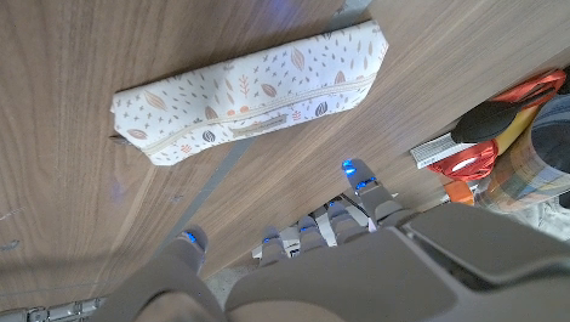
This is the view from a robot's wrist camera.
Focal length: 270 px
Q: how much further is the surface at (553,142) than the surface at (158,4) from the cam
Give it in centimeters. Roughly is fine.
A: Around 44 centimeters.
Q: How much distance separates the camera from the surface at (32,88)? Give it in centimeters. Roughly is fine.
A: Around 16 centimeters.
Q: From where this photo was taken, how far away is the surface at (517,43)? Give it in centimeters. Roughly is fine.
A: Around 29 centimeters.
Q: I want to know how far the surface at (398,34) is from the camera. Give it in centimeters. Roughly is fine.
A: Around 23 centimeters.
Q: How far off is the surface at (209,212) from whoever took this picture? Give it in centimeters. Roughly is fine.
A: Around 41 centimeters.
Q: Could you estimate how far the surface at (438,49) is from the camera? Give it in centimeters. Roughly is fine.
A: Around 26 centimeters.
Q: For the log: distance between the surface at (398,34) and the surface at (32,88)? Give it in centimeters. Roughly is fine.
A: Around 26 centimeters.
